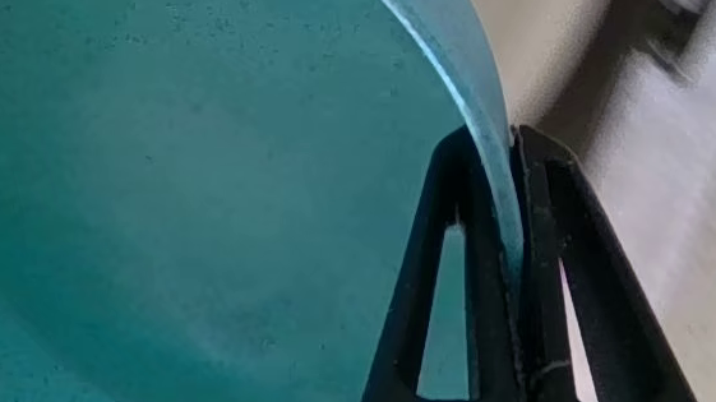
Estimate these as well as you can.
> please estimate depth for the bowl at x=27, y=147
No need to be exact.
About 18 centimeters
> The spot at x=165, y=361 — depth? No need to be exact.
About 19 centimeters
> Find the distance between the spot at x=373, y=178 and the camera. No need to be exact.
About 17 centimeters
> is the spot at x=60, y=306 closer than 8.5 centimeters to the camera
No
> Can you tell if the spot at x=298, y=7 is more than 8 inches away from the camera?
No
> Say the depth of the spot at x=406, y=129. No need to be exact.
About 16 centimeters
